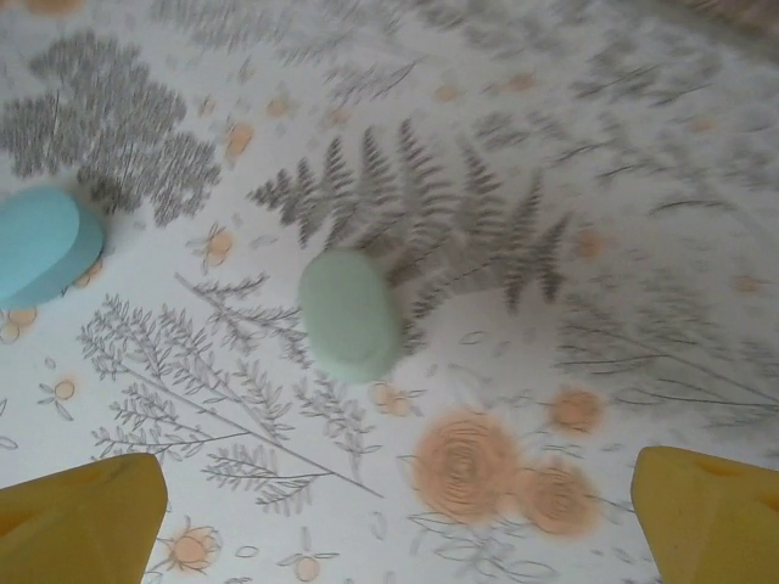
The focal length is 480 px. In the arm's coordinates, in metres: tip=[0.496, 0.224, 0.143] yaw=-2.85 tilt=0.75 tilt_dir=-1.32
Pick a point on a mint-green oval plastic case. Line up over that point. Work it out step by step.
Mint-green oval plastic case: pixel (352, 314)
Where the gripper would land: (389, 456)
Error right in the picture ≈ -0.015 m
Error up in the picture ≈ 0.060 m
Picture right, in the arm's axes = (cos(yaw), sin(yaw)) = (cos(-2.85), sin(-2.85)) = (-0.958, -0.287)
Picture up, in the arm's axes = (-sin(yaw), cos(yaw)) = (0.287, -0.958)
Move = error right * picture right + error up * picture up = -0.015 * (-0.958, -0.287) + 0.060 * (0.287, -0.958) = (0.032, -0.053) m
Goal = tip + move = (0.496, 0.224) + (0.032, -0.053) = (0.528, 0.171) m
Length of the move = sqrt(0.032^2 + (-0.053)^2) = 0.062 m
Lined up before the move (within 0.02 m)? 0.062 >= 0.02, so no
